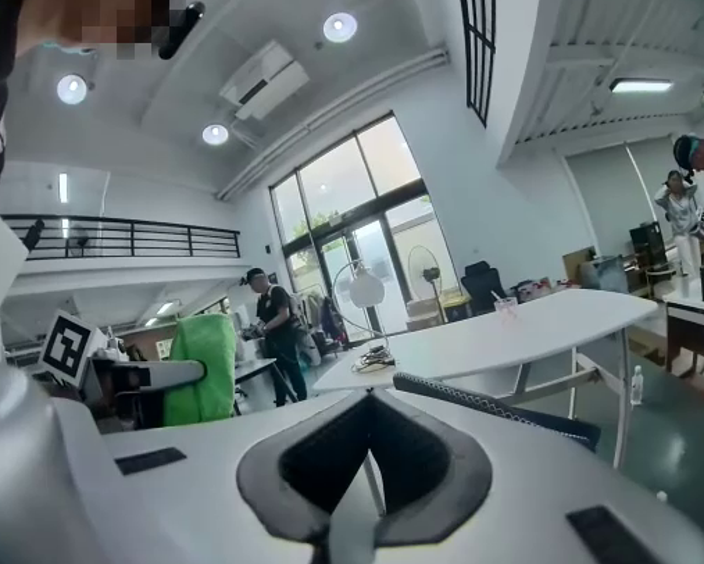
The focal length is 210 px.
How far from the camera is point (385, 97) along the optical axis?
3.460 meters

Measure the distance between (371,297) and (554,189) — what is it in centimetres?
379.6

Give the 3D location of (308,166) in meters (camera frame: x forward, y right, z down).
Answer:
(4.778, -1.082, -2.835)

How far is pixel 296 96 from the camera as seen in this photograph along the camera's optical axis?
12.162 ft

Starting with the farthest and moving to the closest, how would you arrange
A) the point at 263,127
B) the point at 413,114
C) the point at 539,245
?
the point at 263,127 → the point at 413,114 → the point at 539,245

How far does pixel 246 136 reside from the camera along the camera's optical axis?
4.011 meters

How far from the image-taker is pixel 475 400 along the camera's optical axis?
240 mm

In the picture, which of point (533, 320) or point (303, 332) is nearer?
point (533, 320)

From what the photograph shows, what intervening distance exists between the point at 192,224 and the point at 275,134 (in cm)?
286.8

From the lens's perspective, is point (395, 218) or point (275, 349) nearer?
point (275, 349)

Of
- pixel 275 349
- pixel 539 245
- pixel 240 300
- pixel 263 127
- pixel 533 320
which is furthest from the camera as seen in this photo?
pixel 240 300

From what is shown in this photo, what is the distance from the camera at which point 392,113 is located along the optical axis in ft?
12.240

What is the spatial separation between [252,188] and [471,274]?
5535 mm

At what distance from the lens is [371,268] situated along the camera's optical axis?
162.52 inches

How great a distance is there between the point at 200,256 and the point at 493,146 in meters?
6.032

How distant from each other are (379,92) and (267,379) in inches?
237.14

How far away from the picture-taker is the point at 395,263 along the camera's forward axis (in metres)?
3.899

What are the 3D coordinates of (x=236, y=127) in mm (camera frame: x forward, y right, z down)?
(3770, -2583, -3395)

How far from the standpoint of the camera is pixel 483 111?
2.448m

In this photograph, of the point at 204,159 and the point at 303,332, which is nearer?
the point at 303,332

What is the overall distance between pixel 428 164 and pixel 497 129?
54.62 inches

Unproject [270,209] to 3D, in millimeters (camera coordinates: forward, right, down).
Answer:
(5060, -2088, -1844)

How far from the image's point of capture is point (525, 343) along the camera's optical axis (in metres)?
0.482
